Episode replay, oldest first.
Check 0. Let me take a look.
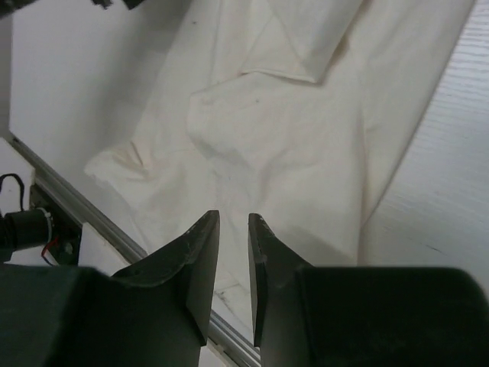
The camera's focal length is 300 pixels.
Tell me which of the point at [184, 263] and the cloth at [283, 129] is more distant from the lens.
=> the cloth at [283, 129]
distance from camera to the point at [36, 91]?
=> 52.7 cm
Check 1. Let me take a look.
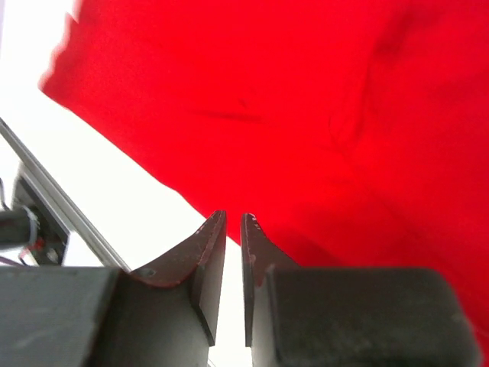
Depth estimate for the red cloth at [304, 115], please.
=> 21.2 cm
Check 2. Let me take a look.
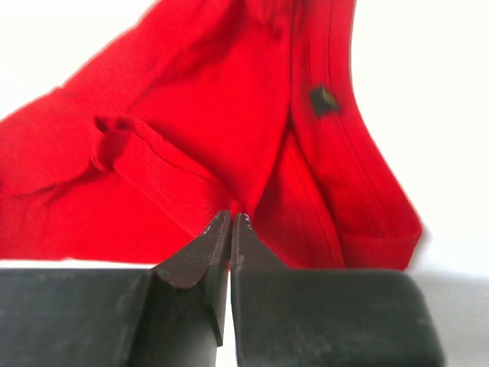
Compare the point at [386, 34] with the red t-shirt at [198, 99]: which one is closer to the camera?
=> the point at [386, 34]
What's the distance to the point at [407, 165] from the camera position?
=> 15.0 cm
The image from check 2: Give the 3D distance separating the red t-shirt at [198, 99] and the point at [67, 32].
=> 20.8 cm
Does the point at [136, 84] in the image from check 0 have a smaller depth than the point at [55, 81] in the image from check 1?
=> yes
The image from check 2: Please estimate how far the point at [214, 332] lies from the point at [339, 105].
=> 13.2 cm
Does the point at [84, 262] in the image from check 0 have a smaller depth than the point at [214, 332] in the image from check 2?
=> no
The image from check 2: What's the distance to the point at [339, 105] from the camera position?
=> 16.6 cm
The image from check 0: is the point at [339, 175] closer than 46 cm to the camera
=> yes
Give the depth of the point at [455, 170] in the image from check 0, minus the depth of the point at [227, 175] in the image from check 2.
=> -4.0 cm
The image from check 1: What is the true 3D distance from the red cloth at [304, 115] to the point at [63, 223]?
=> 39.9 cm
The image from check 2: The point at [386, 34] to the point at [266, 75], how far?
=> 7.2 cm
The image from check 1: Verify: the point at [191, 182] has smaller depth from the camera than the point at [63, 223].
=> yes
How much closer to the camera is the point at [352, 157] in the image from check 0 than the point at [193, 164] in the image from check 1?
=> 9.2 cm
